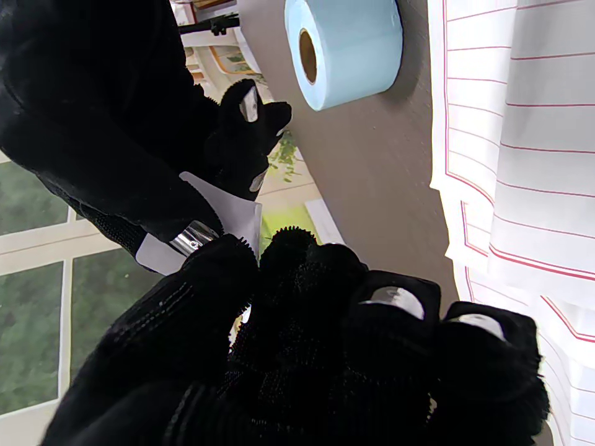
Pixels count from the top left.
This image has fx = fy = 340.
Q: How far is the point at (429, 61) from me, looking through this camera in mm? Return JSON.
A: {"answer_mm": 239}
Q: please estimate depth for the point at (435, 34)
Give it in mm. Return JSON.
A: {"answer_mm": 224}
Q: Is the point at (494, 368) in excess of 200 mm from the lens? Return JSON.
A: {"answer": false}
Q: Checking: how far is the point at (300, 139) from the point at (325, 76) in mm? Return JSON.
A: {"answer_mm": 353}
